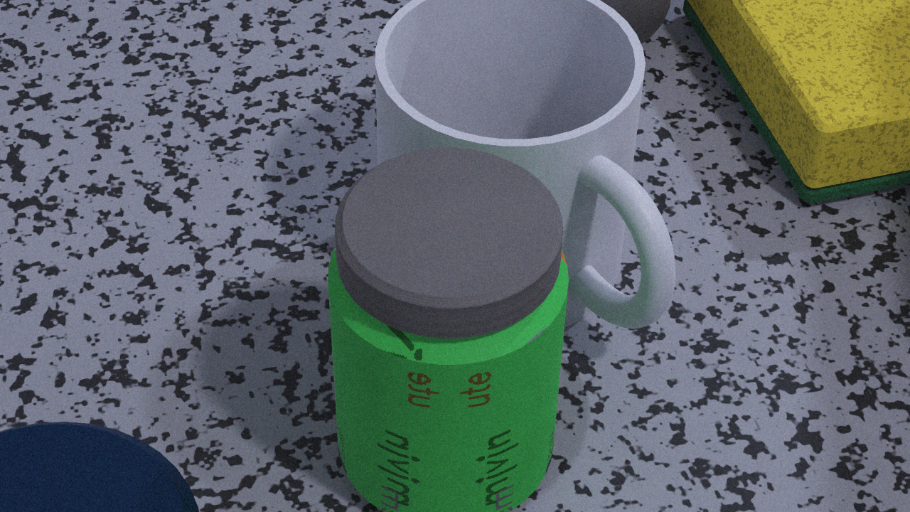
| est. distance the jar at [447, 331] to pixel [161, 351] | 14.0 centimetres |
| est. distance pixel [386, 130] to pixel [468, 318] | 10.2 centimetres |
| est. distance pixel [387, 268] to pixel [333, 109] | 19.9 centimetres |
| est. distance pixel [538, 284] to pixel [475, 284] | 1.7 centimetres |
| the jar at [447, 331] depth estimate | 39.7 centimetres |
| nearer the camera, pixel [386, 130] or pixel [538, 284] | pixel [538, 284] |
